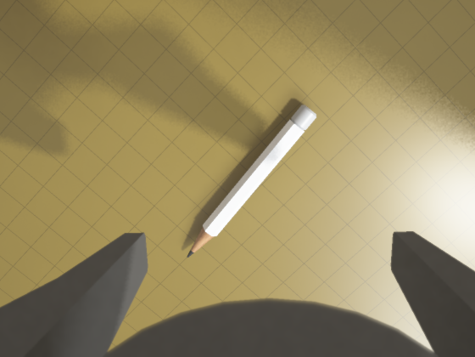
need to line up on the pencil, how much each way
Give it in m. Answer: 0.007 meters left, 0.011 meters up.
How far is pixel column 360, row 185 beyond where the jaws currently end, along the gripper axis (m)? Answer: Approximately 0.064 meters.
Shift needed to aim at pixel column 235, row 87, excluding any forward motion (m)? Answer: 0.016 meters left, 0.053 meters up.
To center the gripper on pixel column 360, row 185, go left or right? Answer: Right.
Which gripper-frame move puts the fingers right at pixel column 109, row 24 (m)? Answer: 0.074 meters left, 0.082 meters up, 0.061 meters forward.
